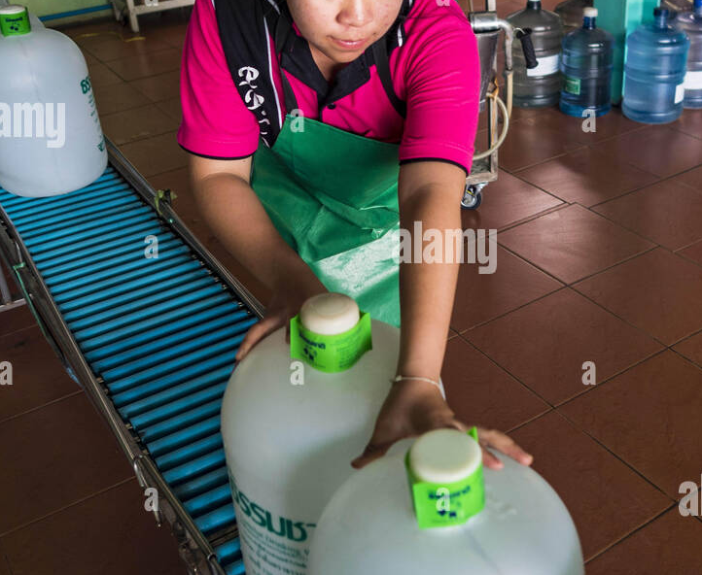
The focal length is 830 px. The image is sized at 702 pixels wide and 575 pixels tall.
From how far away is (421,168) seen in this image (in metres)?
1.09

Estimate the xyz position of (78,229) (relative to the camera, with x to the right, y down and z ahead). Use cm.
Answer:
(-53, -11, 170)

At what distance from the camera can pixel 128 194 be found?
1814mm

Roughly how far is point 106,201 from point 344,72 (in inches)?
30.4

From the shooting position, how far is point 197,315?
144 cm

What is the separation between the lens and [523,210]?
10.2 ft

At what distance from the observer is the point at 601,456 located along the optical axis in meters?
1.97

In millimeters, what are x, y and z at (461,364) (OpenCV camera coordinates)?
(312, 217, 2322)

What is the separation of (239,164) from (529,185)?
7.30 ft

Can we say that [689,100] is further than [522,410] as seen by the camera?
Yes

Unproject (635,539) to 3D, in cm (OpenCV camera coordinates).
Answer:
(62, 55, 175)

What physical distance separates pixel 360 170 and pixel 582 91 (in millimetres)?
2751

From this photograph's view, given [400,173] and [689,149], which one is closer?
[400,173]

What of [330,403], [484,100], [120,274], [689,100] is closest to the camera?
[330,403]

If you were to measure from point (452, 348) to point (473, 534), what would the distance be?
1.83 meters

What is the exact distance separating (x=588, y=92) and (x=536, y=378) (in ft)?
6.66

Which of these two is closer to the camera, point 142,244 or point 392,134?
point 392,134

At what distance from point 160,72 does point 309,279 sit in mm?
3925

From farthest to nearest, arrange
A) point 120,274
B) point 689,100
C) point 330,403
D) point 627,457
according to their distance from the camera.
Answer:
point 689,100, point 627,457, point 120,274, point 330,403

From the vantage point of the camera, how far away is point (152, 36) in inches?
207

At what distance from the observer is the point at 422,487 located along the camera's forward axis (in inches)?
22.0

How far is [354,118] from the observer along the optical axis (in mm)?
1300

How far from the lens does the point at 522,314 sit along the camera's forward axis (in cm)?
251
